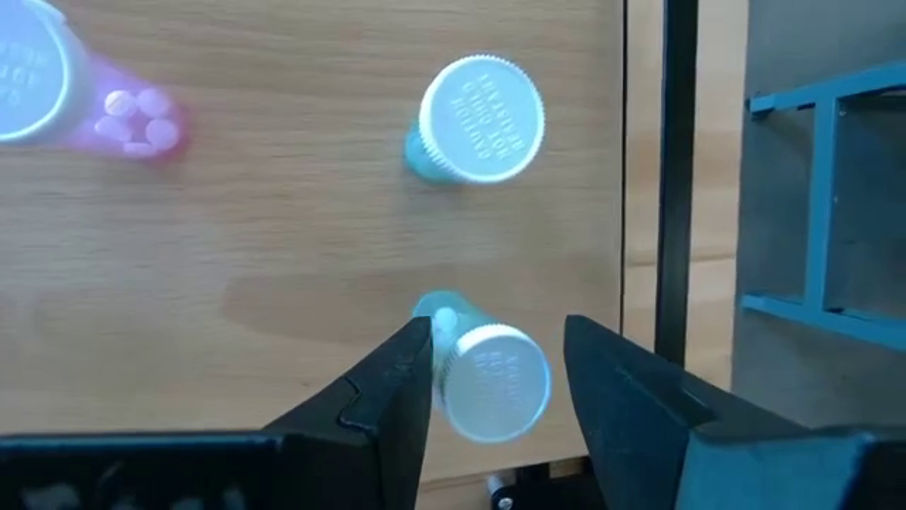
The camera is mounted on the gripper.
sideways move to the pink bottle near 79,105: 8.1 cm to the left
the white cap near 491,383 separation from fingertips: 1.5 cm
